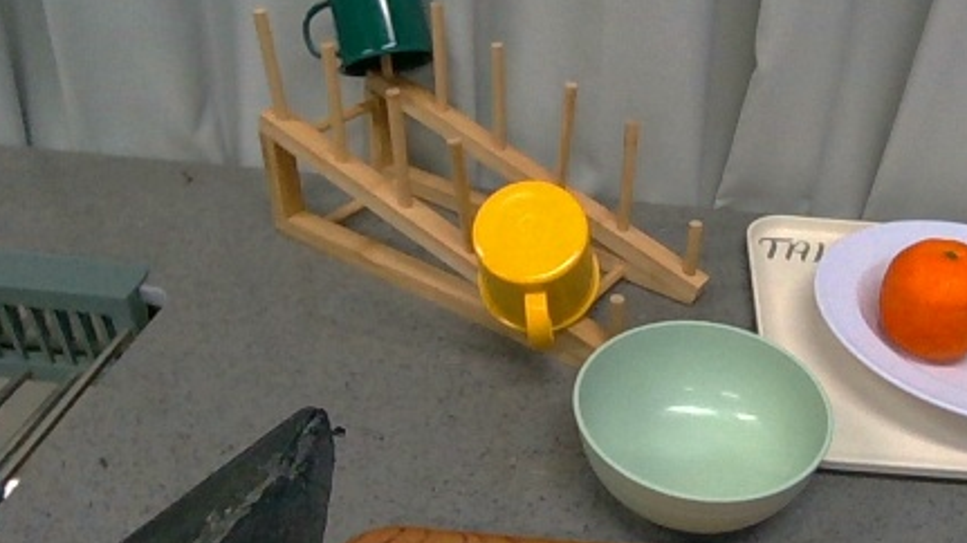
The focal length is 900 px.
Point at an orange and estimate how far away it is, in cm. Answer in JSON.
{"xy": [941, 292], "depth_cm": 55.8}
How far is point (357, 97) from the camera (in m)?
0.742
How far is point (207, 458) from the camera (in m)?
0.499
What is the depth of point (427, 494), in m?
0.484
